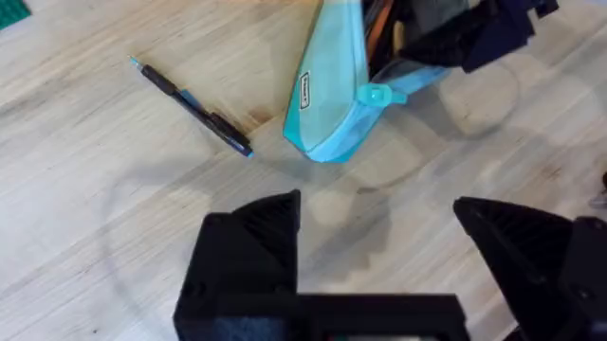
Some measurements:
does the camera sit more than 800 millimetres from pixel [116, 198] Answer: No.
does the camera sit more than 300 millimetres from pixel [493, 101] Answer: Yes.
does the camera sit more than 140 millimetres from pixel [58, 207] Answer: Yes.
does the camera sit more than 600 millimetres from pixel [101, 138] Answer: No.
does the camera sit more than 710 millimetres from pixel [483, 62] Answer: No.
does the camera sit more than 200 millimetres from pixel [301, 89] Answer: Yes.
